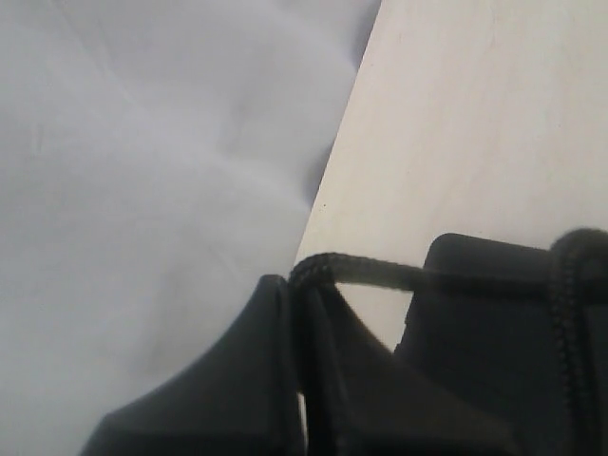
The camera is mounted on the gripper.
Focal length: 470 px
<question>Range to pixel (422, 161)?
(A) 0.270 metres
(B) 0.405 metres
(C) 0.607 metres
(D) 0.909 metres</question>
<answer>(B) 0.405 metres</answer>
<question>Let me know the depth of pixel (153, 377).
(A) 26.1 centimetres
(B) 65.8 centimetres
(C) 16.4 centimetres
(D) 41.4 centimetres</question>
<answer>(D) 41.4 centimetres</answer>
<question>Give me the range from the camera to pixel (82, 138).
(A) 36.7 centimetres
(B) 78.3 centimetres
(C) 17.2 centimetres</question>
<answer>(A) 36.7 centimetres</answer>
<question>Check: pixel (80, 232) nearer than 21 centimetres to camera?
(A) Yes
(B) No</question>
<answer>(B) No</answer>
